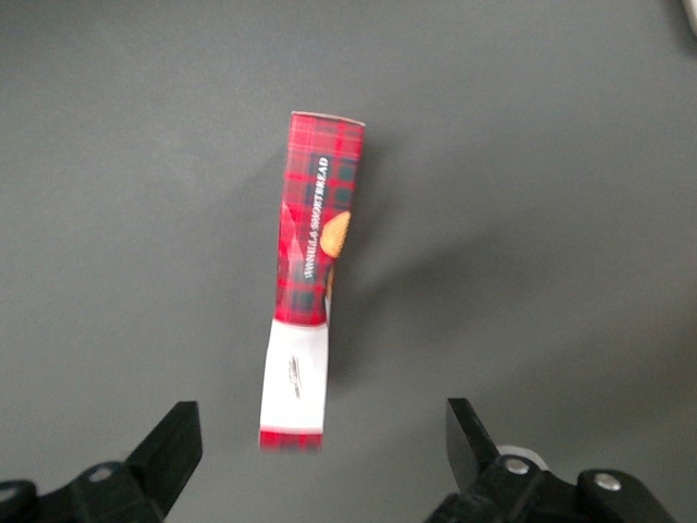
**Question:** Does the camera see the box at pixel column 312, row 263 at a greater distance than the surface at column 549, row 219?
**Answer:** No.

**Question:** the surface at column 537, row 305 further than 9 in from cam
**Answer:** Yes.

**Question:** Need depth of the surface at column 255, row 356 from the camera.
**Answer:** Roughly 14.1 in.

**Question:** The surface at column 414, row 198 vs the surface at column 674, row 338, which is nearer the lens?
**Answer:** The surface at column 414, row 198.

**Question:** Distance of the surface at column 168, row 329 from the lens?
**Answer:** Roughly 13.6 in.

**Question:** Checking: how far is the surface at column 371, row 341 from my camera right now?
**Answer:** Roughly 14.4 in.

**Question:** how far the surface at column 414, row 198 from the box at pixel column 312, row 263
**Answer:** Roughly 5.0 in.

